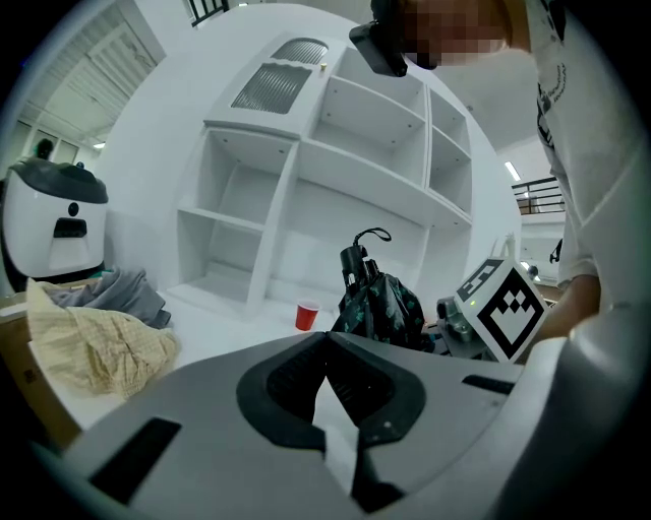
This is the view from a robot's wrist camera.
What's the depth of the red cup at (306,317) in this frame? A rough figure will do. 44 cm
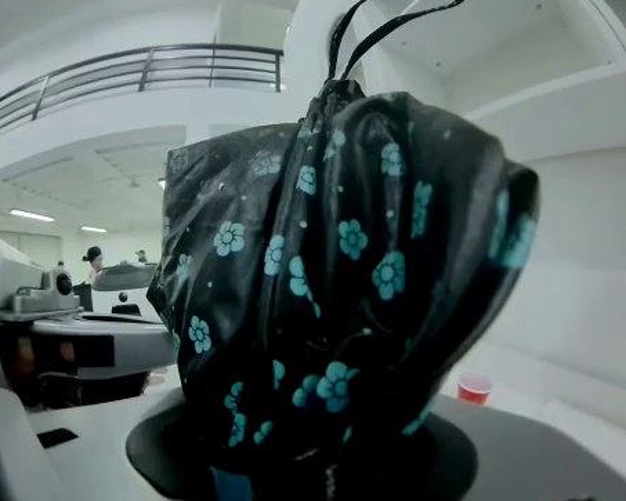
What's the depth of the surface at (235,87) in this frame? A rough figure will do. 212 cm
